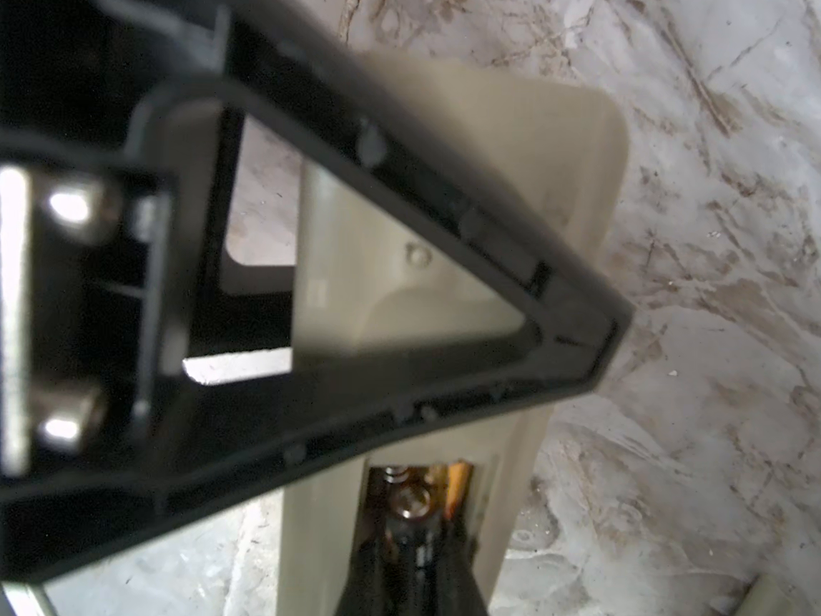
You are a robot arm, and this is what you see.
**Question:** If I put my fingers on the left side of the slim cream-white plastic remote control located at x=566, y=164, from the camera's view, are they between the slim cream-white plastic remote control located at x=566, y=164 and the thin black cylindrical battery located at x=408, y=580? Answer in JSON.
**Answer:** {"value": "yes"}

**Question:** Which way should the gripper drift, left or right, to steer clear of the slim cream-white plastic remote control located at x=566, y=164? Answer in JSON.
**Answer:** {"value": "left"}

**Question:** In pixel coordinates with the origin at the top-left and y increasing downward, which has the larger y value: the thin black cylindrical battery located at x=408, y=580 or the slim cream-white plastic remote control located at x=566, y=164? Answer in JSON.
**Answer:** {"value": "the thin black cylindrical battery"}

